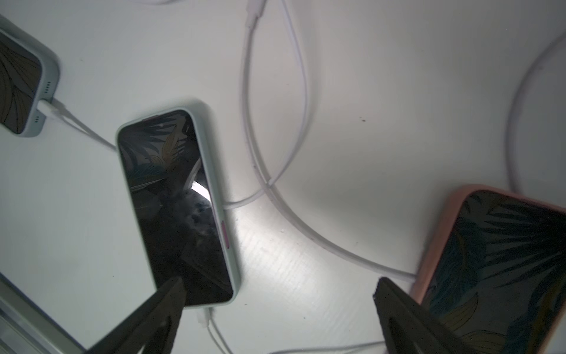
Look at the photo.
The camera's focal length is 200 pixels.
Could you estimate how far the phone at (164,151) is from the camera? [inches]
6.1 in.
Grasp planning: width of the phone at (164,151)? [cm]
7.4 cm.
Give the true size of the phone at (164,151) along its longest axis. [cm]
14.8 cm.
